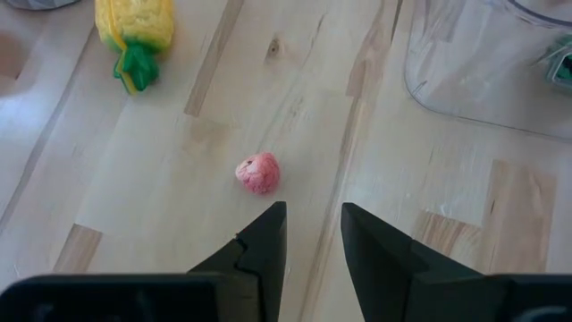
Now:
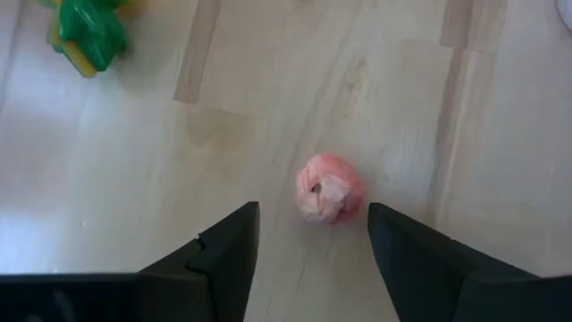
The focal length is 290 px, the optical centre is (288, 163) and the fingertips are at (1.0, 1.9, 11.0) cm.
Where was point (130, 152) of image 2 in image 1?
[151, 144]
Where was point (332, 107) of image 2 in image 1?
[282, 124]
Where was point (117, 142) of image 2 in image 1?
[143, 137]
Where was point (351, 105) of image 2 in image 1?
[294, 124]
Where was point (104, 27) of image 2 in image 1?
[148, 65]
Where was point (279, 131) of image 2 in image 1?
[249, 137]
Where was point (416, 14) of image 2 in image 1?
[334, 76]
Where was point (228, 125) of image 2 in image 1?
[217, 131]
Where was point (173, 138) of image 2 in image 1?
[181, 136]
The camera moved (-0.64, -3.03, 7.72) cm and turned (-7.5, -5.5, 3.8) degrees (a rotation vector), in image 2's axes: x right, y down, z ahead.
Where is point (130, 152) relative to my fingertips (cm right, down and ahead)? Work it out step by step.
In image 1: (151, 144)
Lens distortion: small
Without the rotation = (151, 144) rotated by (7.5, 5.5, -3.8) degrees = (180, 115)
Disparity in x = 180 - 130 = 50 px
Pixels from centre = 180 - 288 = -108 px
Depth = (focal length * move right - pixels from centre * move ahead) / disparity = (290 * (-0.64) - (-108) * 7.72) / 50 = (-185.6 - (-833.76)) / 50 = 648.16 / 50 = 13.0 cm
Right of the camera = (x - centre x) * depth / focal length = (130 - 288) * 13.0 / 290 = -7.1 cm
Down from the camera = (y - centre y) * depth / focal length = (152 - 163) * 13.0 / 290 = -0.5 cm
From the fingertips = (right, down, depth) - fingertips = (-7.1, -0.5, 13.0) - (1.0, 1.9, 11.0) = (-8.1, -2.4, 2.0) cm
Between the fingers? no
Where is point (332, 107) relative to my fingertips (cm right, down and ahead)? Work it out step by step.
In image 1: (282, 124)
Lens distortion: small
Without the rotation = (282, 124) rotated by (7.5, 5.5, -3.8) degrees = (306, 84)
Disparity in x = 306 - 332 = -26 px
Pixels from centre = 306 - 288 = 18 px
Depth = (focal length * move right - pixels from centre * move ahead) / disparity = (290 * (-0.64) - 18 * 7.72) / (-26) = (-185.6 - 138.96) / (-26) = -324.56 / (-26) = 12.5 cm
Right of the camera = (x - centre x) * depth / focal length = (332 - 288) * 12.5 / 290 = 1.9 cm
Down from the camera = (y - centre y) * depth / focal length = (107 - 163) * 12.5 / 290 = -2.4 cm
From the fingertips = (right, down, depth) - fingertips = (1.9, -2.4, 12.5) - (1.0, 1.9, 11.0) = (0.9, -4.3, 1.5) cm
Between the fingers? no
